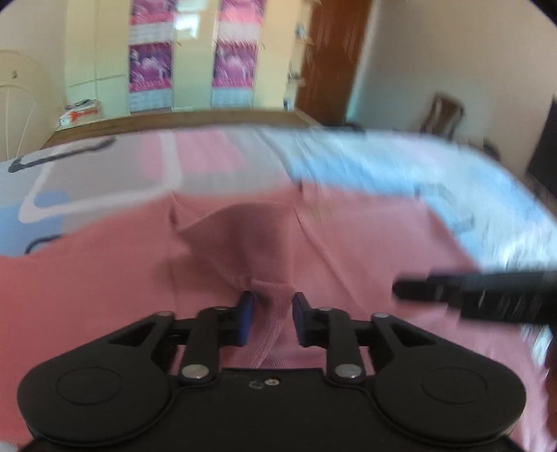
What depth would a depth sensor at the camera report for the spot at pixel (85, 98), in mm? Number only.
1584
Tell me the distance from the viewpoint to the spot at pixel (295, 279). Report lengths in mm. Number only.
206
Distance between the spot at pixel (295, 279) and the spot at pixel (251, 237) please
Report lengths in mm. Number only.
60
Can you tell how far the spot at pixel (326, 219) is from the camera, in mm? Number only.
268
